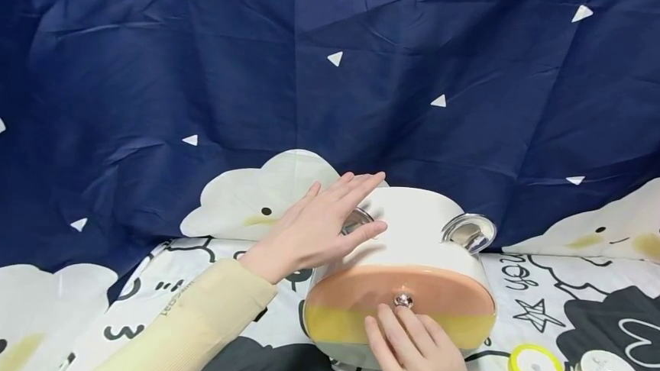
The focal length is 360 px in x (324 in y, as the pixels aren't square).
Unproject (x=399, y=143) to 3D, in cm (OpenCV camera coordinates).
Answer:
(11.8, -7.9, 60.4)

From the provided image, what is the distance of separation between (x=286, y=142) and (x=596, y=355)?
23.62 inches

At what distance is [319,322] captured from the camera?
452 millimetres

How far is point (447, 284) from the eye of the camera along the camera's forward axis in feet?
1.220

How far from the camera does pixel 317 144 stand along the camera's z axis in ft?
1.993

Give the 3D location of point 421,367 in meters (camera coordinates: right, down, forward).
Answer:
(0.080, 0.178, 0.307)

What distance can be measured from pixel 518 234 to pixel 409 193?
11.34 inches

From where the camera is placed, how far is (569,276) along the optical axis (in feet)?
2.135

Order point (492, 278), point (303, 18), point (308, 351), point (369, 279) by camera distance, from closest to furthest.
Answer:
point (369, 279) → point (303, 18) → point (308, 351) → point (492, 278)

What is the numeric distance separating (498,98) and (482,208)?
216 millimetres

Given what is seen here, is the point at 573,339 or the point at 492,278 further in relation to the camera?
the point at 492,278

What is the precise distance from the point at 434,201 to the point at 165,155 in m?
0.454

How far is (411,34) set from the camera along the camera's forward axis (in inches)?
19.31

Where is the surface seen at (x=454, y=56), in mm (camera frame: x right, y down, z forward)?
(178, -206, 507)

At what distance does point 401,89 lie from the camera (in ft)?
1.778

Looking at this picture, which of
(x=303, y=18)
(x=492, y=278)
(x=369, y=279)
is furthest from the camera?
(x=492, y=278)

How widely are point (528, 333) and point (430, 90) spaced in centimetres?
46.5

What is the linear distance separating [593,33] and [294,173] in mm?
497

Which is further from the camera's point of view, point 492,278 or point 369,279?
point 492,278

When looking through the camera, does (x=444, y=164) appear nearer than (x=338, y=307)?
No

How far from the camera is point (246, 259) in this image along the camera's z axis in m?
0.349

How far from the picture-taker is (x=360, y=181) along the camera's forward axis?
427 mm

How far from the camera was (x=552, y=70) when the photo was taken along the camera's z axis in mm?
492
